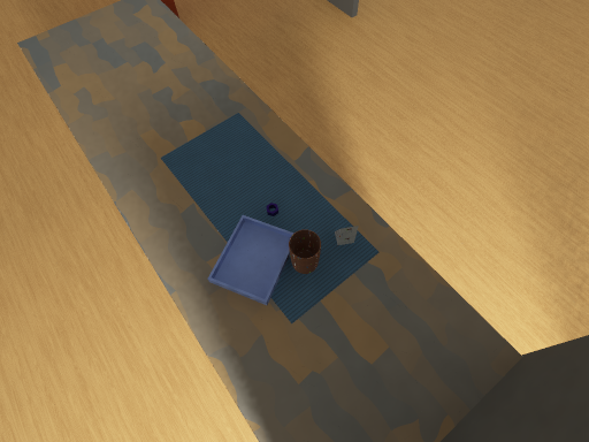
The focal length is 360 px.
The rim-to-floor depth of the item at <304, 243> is 0.106 metres.
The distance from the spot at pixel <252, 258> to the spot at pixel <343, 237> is 0.246 metres.
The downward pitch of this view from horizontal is 61°.
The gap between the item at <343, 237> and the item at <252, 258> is 0.103 metres.
